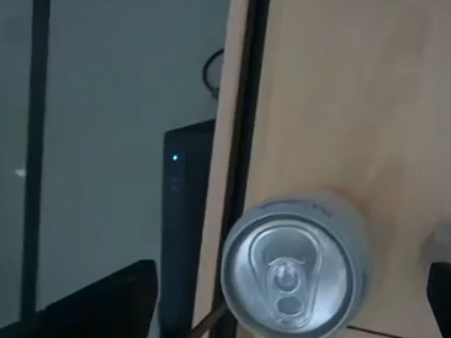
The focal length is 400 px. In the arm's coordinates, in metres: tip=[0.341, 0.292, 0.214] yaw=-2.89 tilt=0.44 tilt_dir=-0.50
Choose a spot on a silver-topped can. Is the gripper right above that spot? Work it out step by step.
Silver-topped can: at (295, 273)
Spot straight below the gripper: (330, 254)
Gap right in the image ≈ -0.013 m
Gap up in the image ≈ -0.008 m
Image right, in the arm's axes = (cos(yaw), sin(yaw)) = (cos(-2.89), sin(-2.89)) = (-0.969, -0.249)
Image up, in the arm's axes = (-sin(yaw), cos(yaw)) = (0.249, -0.969)
Move = gap right × image right + gap up × image up = -0.013 × (-0.969, -0.249) + (-0.008) × (0.249, -0.969) = (0.011, 0.011) m
New position = tip + move = (0.341, 0.292) + (0.011, 0.011) = (0.352, 0.303) m
Length of the move = √(0.011² + 0.011²) = 0.016 m
Lined up (within 0.02 m)? 0.016 < 0.02, so yes
